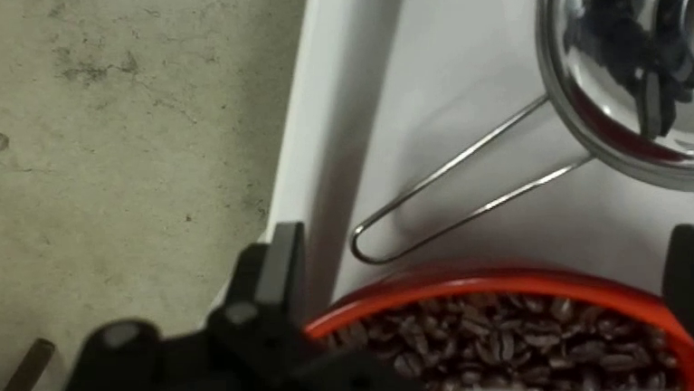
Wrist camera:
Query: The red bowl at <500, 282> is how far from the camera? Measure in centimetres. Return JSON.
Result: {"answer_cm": 18.1}
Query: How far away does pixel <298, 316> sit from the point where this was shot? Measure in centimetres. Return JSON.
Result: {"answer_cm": 12.9}
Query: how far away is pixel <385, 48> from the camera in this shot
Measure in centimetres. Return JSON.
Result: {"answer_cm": 18.6}
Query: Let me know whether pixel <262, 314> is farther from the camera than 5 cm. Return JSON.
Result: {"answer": true}
